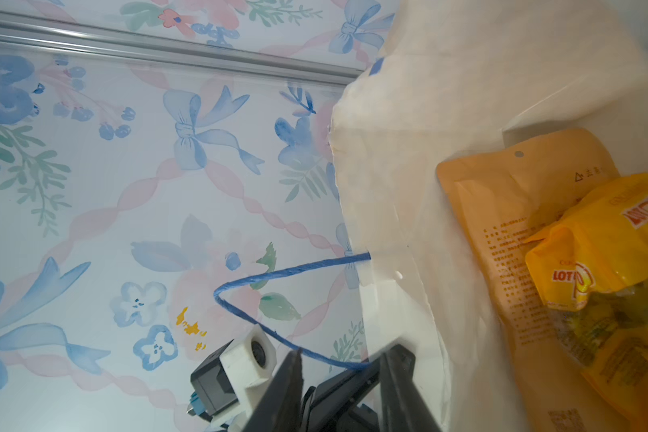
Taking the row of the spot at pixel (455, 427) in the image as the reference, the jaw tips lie above it.
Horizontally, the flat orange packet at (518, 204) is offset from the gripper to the right.
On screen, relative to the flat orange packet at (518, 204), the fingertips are lower.
